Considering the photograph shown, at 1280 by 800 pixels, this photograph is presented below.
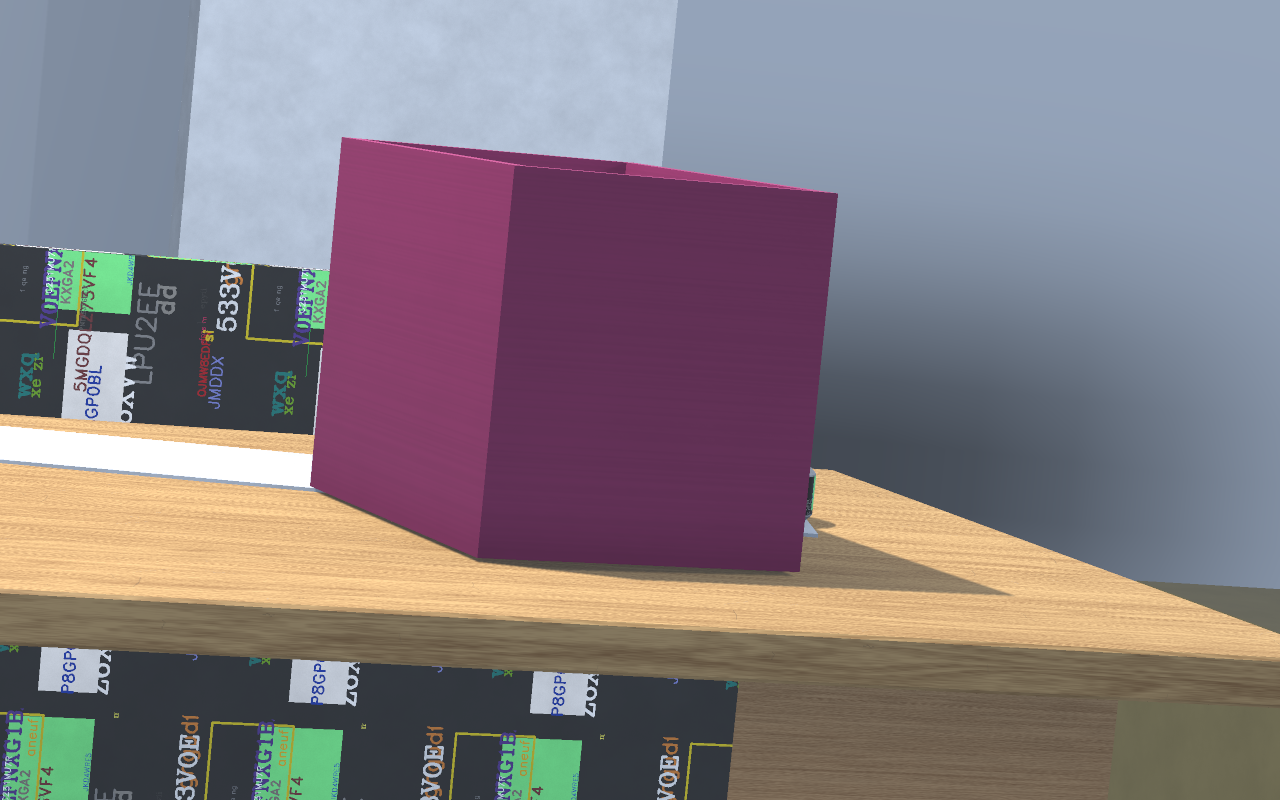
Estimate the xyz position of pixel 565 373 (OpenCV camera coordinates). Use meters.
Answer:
(-0.042, -0.015, 2.192)

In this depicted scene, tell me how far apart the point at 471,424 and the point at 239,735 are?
2.860 ft

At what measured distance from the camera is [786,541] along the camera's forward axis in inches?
88.89

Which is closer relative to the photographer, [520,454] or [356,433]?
[520,454]

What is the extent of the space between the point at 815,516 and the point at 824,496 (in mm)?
135

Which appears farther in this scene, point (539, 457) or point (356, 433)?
point (356, 433)

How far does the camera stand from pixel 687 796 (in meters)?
3.126

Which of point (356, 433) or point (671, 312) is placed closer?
point (671, 312)

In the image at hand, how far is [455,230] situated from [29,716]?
0.870 metres

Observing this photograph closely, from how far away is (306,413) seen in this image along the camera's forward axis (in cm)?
300.1

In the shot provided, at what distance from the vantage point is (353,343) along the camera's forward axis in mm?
2398

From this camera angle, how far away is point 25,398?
9.635 feet

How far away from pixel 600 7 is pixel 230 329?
2.972m

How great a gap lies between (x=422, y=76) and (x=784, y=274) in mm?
3628

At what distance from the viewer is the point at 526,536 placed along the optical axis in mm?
2194

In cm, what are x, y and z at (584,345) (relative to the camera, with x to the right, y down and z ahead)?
(-3.1, -3.1, 219.5)

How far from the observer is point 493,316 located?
2182mm

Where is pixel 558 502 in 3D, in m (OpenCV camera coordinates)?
(-0.046, 0.058, 2.199)

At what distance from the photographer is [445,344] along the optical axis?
225.0 cm

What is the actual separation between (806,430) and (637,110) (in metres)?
3.698

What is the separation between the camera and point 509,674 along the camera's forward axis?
3072 mm
